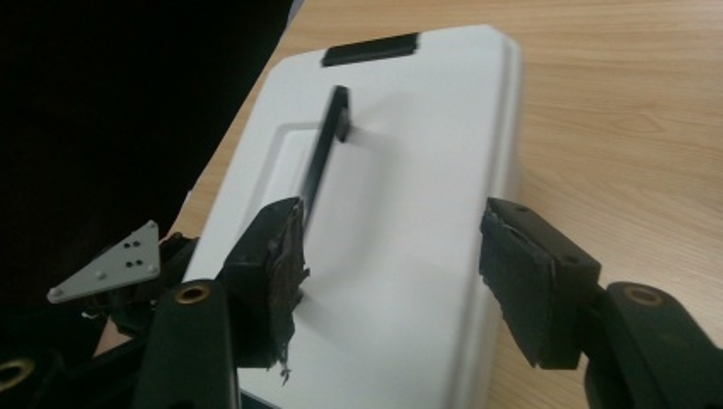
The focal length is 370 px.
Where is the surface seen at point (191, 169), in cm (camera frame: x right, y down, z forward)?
(-56.7, -11.6, 124.0)

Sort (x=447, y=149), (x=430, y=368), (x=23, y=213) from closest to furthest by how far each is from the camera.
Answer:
(x=430, y=368) < (x=447, y=149) < (x=23, y=213)

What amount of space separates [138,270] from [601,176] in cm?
36.5

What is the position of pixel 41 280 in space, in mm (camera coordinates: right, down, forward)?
(-865, 207, 997)

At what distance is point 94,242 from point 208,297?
1259mm

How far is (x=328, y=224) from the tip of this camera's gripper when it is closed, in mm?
106

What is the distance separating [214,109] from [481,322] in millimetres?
1264

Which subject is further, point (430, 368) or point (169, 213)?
point (169, 213)

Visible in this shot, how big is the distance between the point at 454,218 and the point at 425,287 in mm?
35

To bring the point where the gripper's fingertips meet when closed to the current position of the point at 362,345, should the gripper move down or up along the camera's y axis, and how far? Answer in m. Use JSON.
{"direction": "down", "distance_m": 0.062}

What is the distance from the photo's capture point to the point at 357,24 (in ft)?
1.588

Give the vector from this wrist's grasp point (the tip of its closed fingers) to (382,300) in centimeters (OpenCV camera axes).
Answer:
(0.2, 4.1, 7.0)

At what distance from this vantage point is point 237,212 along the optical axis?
0.258m

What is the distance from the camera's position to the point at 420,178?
196mm

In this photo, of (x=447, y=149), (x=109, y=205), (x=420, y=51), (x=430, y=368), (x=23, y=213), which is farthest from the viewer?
(x=109, y=205)

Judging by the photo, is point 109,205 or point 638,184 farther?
point 109,205

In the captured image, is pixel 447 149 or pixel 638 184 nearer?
pixel 447 149

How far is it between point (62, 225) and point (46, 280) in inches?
6.19

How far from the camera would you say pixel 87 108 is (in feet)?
3.194

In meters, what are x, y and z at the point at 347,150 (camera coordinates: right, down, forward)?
(-0.009, -0.033, 0.228)

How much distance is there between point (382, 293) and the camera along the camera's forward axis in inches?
7.23

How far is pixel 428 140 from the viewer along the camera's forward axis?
20.2cm

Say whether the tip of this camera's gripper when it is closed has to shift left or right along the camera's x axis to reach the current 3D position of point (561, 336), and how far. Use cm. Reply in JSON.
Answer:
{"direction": "right", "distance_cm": 3.0}

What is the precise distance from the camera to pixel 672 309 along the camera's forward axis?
0.062m

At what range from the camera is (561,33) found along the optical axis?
0.342 m

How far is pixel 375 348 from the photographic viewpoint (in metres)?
0.175
